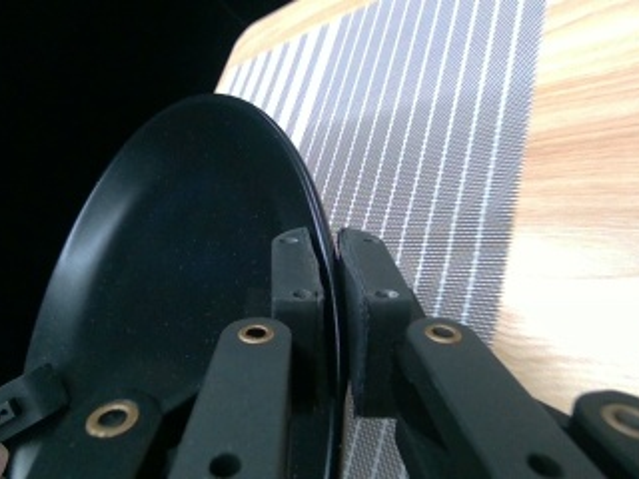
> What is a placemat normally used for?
It protects a table and marks a place for dishes during a meal.
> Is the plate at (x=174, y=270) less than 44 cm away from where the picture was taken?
Yes
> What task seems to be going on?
The gripper seems to be picking up or placing a dark plate.
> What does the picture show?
A black robot gripper holds a dark, round plate by its rim, beside a striped grey mat on a light wooden surface.
